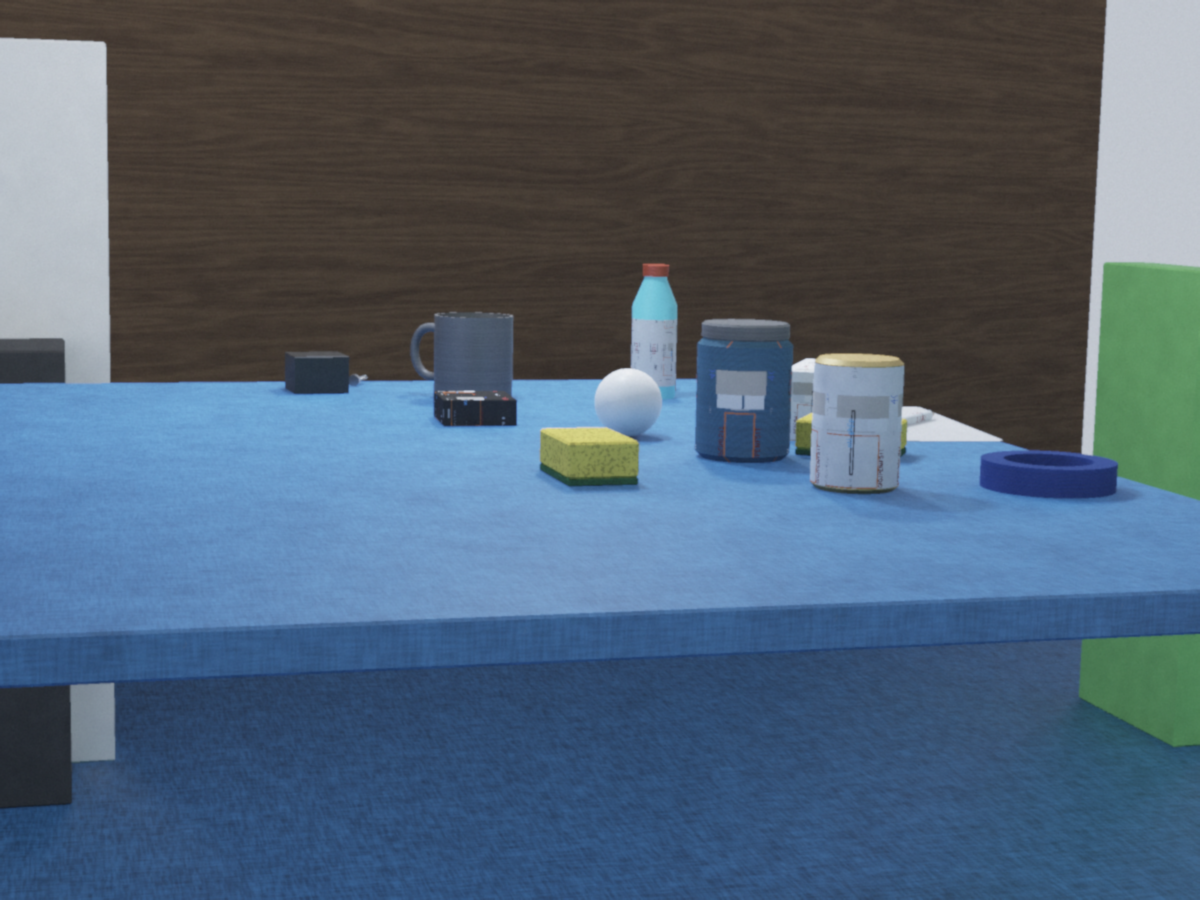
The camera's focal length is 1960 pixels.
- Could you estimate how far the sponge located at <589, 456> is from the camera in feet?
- Somewhere near 5.3 feet.
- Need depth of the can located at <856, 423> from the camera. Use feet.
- 5.3 feet, roughly.
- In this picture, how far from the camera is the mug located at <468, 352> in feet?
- Close to 7.2 feet.
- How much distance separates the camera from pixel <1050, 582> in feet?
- Somewhere near 4.2 feet.
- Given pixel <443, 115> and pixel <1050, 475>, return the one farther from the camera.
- I'd go with pixel <443, 115>.
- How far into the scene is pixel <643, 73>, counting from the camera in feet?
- 19.1 feet from the camera.
